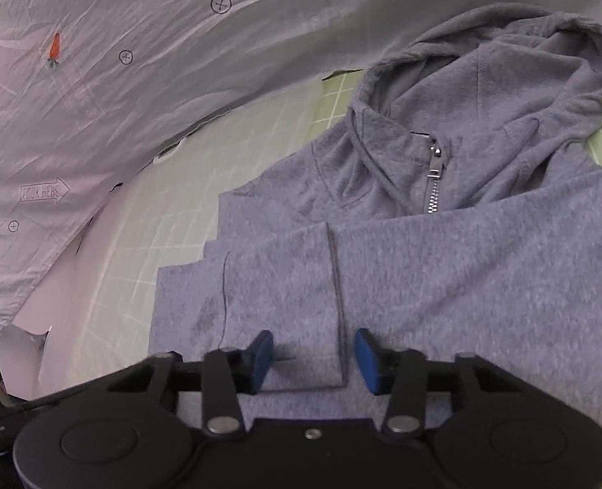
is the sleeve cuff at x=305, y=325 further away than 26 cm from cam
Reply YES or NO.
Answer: NO.
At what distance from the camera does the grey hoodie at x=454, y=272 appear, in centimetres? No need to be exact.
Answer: 12 cm.
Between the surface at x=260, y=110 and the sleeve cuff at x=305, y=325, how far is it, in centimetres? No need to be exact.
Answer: 31 cm.
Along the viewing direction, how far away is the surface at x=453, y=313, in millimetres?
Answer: 110 mm.
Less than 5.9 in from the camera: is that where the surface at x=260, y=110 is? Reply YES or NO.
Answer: NO.
